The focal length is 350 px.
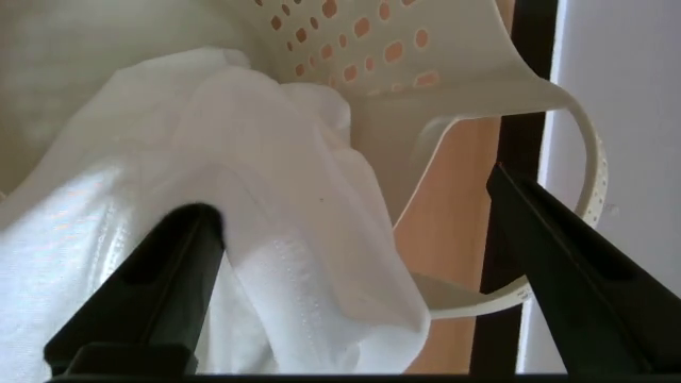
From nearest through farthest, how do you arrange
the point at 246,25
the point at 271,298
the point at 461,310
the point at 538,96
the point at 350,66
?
the point at 271,298 → the point at 461,310 → the point at 538,96 → the point at 350,66 → the point at 246,25

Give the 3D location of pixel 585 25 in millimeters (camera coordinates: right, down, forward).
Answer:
(425, -284, 589)

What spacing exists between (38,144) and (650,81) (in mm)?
789

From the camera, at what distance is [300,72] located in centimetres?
41.7

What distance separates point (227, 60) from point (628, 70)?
58.4 cm

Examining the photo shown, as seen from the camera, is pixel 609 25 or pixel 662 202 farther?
pixel 609 25

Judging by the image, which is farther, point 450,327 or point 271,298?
point 450,327

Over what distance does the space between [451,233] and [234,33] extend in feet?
1.597

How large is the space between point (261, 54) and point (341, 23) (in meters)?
0.150

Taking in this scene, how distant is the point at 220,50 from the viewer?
0.432 meters

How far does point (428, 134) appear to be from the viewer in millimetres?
254

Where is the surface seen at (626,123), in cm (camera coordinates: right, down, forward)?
(43.1, -10.0, 51.4)

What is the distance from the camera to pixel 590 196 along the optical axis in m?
0.167

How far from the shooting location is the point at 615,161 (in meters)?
0.518

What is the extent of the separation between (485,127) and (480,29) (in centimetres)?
48.0

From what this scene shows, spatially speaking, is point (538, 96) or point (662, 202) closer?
point (538, 96)

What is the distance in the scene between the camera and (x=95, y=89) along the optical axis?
0.389 meters

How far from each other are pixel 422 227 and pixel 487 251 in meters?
0.166

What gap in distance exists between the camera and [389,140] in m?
0.282

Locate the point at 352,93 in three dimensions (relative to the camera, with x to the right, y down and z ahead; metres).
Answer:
(0.015, -0.098, 0.347)

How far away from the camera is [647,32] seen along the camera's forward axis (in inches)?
19.96

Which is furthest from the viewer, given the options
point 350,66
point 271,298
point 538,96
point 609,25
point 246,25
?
point 609,25

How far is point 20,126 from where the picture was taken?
368 mm
